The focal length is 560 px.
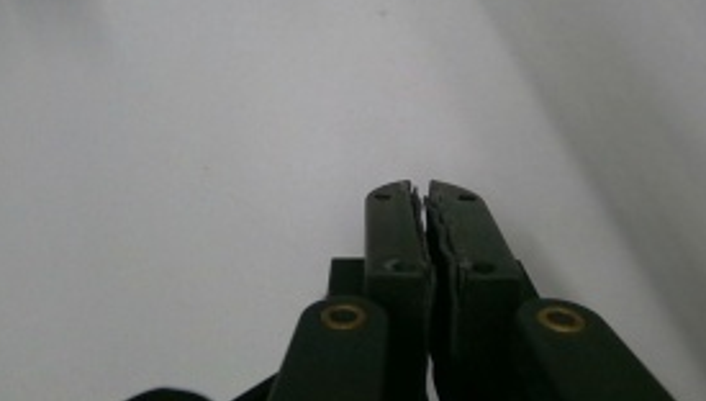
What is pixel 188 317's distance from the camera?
12.7 centimetres

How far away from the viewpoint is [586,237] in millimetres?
119

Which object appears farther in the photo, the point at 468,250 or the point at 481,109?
the point at 481,109

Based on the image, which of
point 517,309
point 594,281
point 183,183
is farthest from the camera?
point 183,183

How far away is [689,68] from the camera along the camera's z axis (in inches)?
5.00

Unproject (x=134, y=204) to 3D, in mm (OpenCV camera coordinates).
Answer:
(-53, 1, 137)

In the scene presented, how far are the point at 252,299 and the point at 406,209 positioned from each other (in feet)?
0.164

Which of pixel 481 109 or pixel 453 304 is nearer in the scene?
pixel 453 304

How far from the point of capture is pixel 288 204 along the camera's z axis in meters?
0.131

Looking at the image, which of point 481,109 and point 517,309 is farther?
point 481,109

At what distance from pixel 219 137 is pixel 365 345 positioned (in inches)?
3.48

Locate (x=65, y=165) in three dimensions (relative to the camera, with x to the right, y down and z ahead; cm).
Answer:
(-7.3, -0.9, 14.3)

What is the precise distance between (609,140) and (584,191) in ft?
0.046

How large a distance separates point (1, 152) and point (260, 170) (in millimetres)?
72

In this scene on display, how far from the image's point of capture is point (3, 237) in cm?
14.0

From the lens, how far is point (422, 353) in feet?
0.253

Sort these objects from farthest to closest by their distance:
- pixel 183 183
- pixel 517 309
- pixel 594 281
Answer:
pixel 183 183 > pixel 594 281 > pixel 517 309

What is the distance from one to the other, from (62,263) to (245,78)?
63mm

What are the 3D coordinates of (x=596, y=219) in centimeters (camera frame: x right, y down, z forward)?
(5.3, 0.4, 12.0)

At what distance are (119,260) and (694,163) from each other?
0.133 meters

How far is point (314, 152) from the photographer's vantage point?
0.441 feet

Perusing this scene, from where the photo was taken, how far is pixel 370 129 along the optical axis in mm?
134

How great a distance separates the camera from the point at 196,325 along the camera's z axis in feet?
0.412
